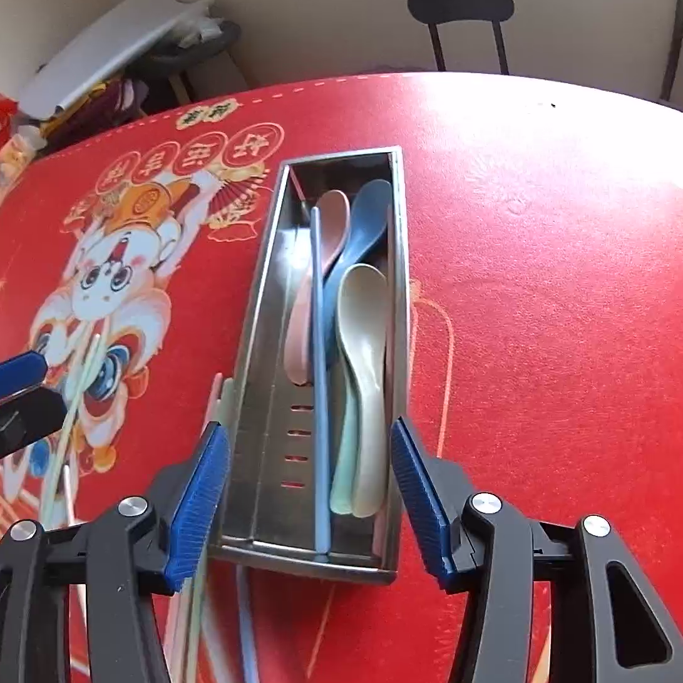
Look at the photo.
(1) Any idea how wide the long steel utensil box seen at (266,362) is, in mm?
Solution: 96 millimeters wide.
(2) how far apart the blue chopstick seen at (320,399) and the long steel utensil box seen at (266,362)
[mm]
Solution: Approximately 43 millimeters.
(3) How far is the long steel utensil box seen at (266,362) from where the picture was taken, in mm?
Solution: Maybe 242 millimeters.
